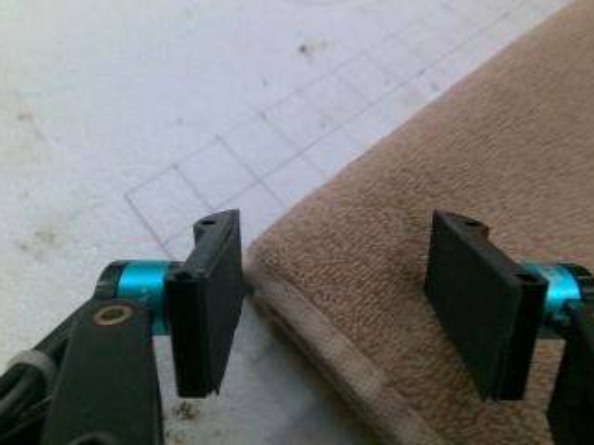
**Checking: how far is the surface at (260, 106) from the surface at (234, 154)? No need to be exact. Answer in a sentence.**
The surface at (260, 106) and the surface at (234, 154) are 26 millimeters apart.

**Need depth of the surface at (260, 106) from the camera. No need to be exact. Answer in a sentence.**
From the lens, the surface at (260, 106) is about 159 millimeters away.

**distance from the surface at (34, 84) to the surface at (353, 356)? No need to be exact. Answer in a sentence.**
The direct distance between the surface at (34, 84) and the surface at (353, 356) works out to 157 millimeters.

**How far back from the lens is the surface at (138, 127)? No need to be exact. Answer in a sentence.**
By my estimate, the surface at (138, 127) is 150 millimeters from the camera.

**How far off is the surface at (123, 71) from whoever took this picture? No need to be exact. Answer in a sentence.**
By my estimate, the surface at (123, 71) is 163 millimeters from the camera.

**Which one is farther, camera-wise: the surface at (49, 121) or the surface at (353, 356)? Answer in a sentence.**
Of the two, the surface at (49, 121) and the surface at (353, 356), the farther is the surface at (49, 121).

